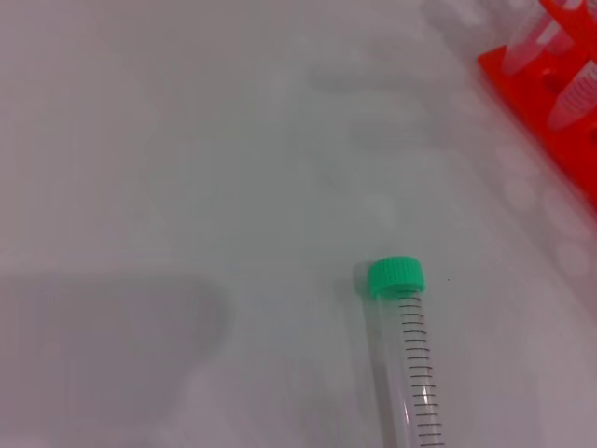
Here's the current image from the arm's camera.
Query: For the log: distance between the tube located at (408, 346) and the point at (153, 255)? I need it in mm.
Result: 103 millimeters
Query: Work out how far the tube located at (408, 346) is from the camera's viewpoint. I need it in mm.
Result: 216 millimeters
Query: Tell me how far into the scene the point at (393, 283) sits, measured from the camera. I need it in mm.
Result: 215 millimeters
Query: What's the camera depth reading for the point at (393, 223)? I need it in mm.
Result: 247 millimeters
Query: the depth at the point at (275, 259)? I need it in mm.
Result: 228 millimeters
Query: What distance is the point at (295, 250) from the camera at? I need it in mm.
Result: 231 millimeters
Query: What is the depth value of the point at (284, 405)? I need it in mm.
Result: 203 millimeters
Query: Depth to the point at (342, 93), please. I need it in mm.
Result: 274 millimeters
